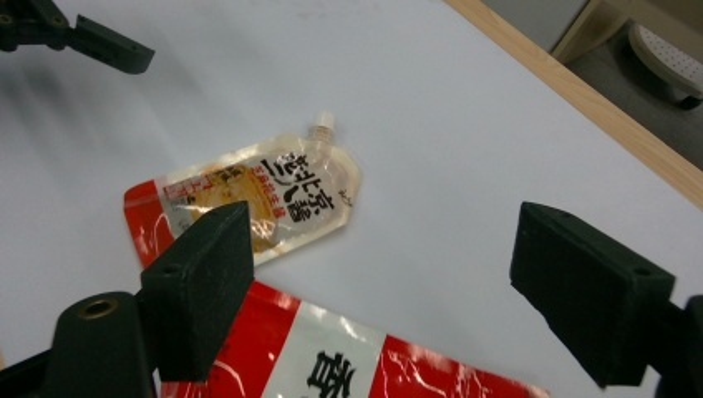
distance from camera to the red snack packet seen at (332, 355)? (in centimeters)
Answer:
21.1
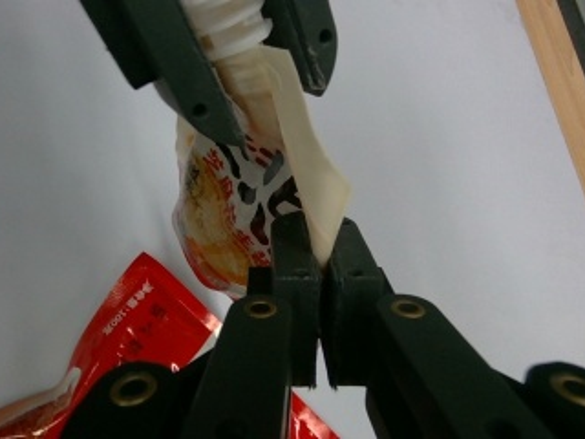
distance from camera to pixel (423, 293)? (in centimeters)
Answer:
30.6
